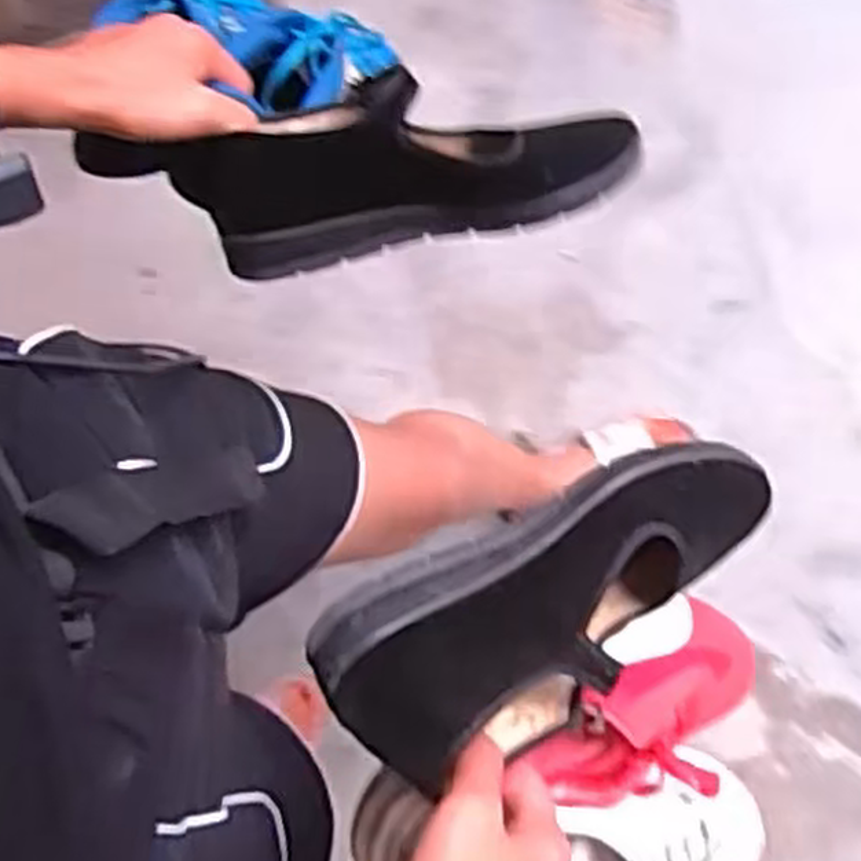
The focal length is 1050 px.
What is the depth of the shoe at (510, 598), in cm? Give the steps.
Edges: (344, 728), (766, 472)
Physical size across the line of sight ≈ 23.3 cm
Apparent size = sqrt((766 - 344)^2 + (728 - 472)^2) = 494 px
Distance from the camera = focal length * physical size / apparent size = 1050 * 23.3 / 494 = 49.5 cm
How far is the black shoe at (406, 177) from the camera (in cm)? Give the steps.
Edges: (191, 204), (623, 116)
Physical size across the line of sight ≈ 24.2 cm
Apparent size = sqrt((623 - 191)^2 + (204 - 116)^2) = 441 px
Distance from the camera = focal length * physical size / apparent size = 1050 * 24.2 / 441 = 57.6 cm
